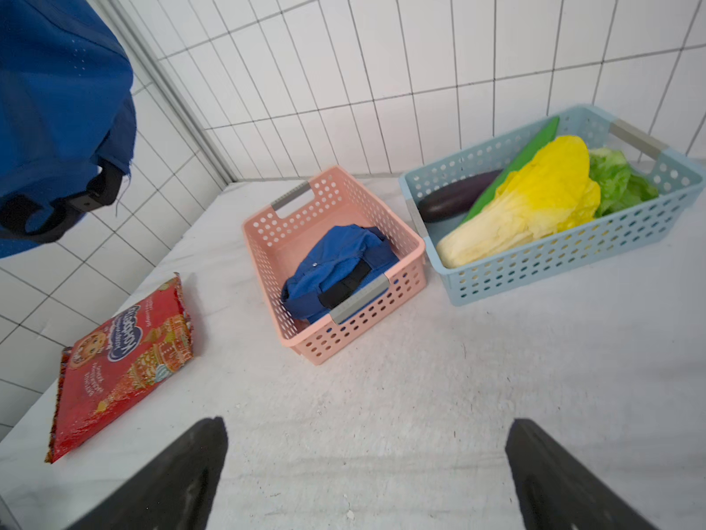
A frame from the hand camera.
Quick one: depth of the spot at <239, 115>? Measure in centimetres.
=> Looks like 73.3 cm.
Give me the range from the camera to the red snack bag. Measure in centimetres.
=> It's about 49.2 cm away.
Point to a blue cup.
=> I can't answer that: there isn't a blue cup in the photo.
